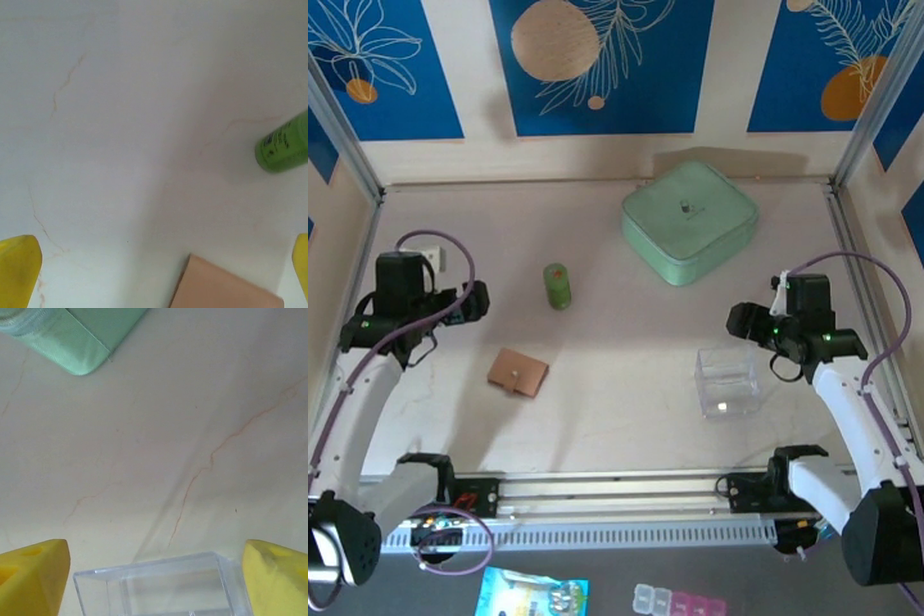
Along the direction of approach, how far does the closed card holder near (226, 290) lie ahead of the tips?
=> 0.093 m
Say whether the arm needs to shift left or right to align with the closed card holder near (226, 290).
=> Right
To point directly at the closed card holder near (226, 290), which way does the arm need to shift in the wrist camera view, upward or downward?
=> Down
